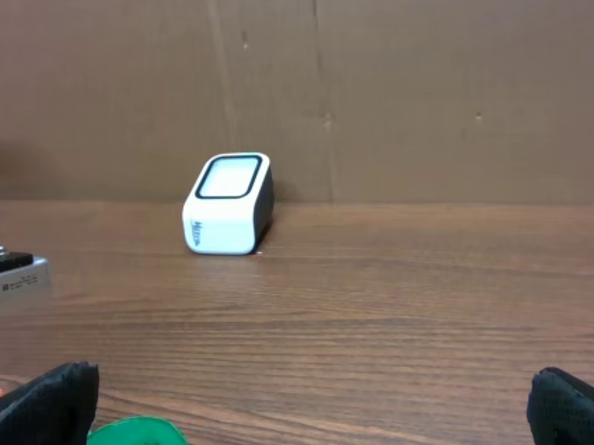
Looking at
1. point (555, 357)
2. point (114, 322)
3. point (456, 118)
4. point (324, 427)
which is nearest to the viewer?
point (324, 427)

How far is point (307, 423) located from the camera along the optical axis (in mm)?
310

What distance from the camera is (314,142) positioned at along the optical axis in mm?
622

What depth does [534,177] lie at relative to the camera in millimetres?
552

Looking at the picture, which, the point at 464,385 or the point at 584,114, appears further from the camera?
the point at 584,114

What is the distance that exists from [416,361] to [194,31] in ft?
1.643

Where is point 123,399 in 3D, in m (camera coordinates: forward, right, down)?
(0.353, -0.133, 0.136)

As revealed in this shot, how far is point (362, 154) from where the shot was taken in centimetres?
60.9

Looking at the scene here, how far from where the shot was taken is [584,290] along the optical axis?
1.310 feet

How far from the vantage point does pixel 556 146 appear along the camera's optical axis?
0.530 metres

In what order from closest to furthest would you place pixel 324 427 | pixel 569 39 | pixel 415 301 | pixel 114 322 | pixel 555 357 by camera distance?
pixel 324 427 → pixel 555 357 → pixel 415 301 → pixel 114 322 → pixel 569 39

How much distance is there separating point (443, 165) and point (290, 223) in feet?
0.696

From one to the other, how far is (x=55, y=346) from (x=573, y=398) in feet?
1.463

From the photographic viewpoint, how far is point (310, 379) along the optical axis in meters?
0.346

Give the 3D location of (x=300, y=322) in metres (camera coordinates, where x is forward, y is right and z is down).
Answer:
(0.411, 0.004, 0.090)

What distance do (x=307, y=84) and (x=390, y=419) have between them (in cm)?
42.7

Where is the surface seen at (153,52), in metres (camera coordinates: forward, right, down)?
(0.639, -0.200, -0.237)

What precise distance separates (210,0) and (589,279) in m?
0.537

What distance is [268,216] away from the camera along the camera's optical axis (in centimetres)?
57.7

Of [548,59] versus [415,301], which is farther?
[548,59]

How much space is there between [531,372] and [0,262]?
34.6cm

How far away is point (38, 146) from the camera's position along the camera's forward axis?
781 millimetres

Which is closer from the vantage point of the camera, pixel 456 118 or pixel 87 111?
pixel 456 118
